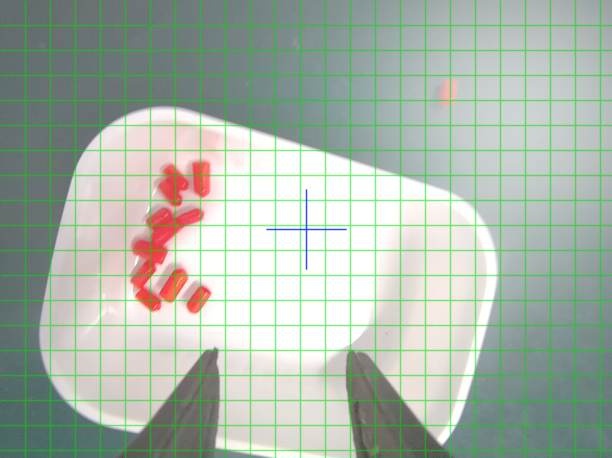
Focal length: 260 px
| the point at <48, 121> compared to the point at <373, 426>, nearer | The point at <373, 426> |
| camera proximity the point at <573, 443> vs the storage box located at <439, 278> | The storage box located at <439, 278> |
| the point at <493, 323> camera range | 9.6 inches |
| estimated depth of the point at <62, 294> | 5.1 inches |
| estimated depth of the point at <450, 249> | 7.5 inches |
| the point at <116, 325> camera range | 7.0 inches |
